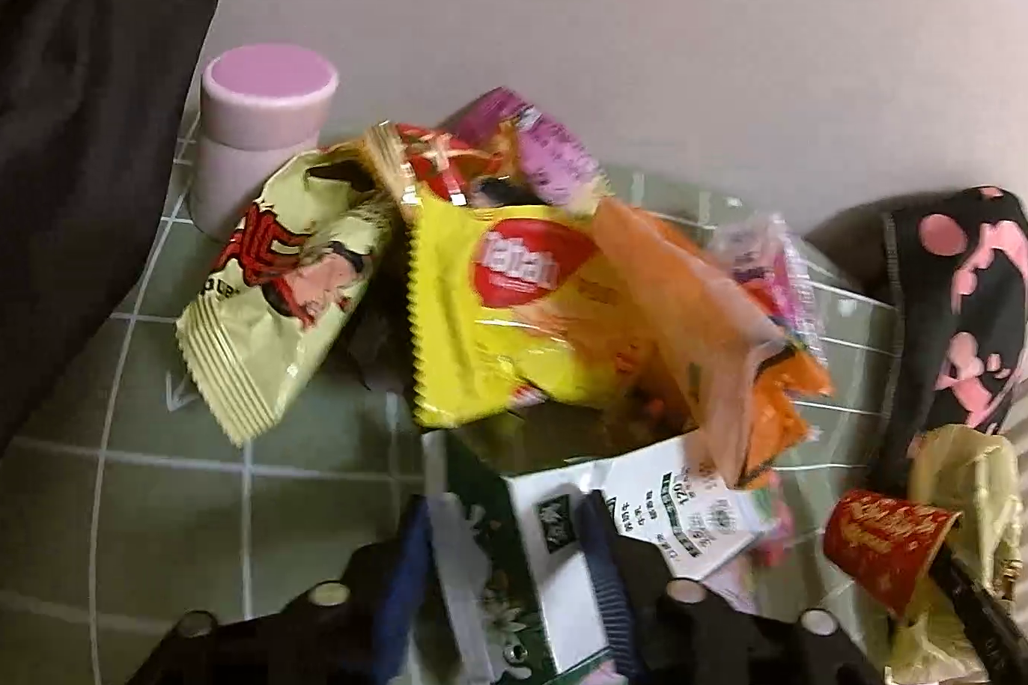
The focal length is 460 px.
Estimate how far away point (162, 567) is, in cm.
9.6
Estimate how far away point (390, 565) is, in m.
0.088
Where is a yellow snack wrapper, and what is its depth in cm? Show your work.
Location: (517, 305)
Opposite edges: (523, 206), (535, 401)
Apparent size = √((535 − 523)² + (401 − 206)²) = 195 px
Actual size ≈ 6.2 cm
Distance from the camera = focal length × actual size / apparent size = 460 × 6.2 / 195 = 14.6 cm
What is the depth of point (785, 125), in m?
0.201
